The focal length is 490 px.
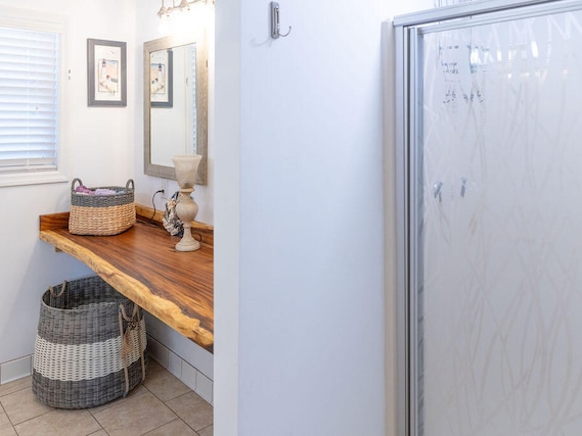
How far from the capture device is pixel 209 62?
2.24 meters

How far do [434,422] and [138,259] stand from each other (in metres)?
1.27

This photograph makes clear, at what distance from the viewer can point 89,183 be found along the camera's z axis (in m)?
2.72

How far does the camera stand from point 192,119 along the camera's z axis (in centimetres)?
235

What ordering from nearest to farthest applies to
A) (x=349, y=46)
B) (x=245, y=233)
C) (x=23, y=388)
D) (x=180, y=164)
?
(x=245, y=233) < (x=349, y=46) < (x=180, y=164) < (x=23, y=388)

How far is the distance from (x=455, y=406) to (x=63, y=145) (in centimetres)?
224

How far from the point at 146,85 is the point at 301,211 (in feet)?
5.79

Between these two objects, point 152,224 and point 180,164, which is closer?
point 180,164

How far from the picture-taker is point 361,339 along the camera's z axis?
1441 mm

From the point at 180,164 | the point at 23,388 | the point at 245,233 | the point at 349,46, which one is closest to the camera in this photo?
the point at 245,233

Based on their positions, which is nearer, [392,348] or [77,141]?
[392,348]

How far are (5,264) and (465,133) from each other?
89.4 inches

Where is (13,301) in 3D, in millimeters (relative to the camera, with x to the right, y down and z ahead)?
(-1434, 434, 2522)

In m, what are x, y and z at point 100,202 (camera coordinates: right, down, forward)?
(-0.95, -0.08, 2.43)

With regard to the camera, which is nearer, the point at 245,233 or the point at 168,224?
the point at 245,233

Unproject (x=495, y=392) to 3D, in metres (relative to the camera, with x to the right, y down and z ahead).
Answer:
(0.57, 0.49, 1.40)

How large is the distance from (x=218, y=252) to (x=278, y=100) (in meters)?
0.38

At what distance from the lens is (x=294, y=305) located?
1.23 metres

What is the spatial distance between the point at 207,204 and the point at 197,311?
0.94 meters

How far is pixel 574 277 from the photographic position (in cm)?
123

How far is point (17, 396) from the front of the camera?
2403 mm

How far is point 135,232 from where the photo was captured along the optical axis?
251 centimetres

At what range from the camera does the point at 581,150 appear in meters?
1.20
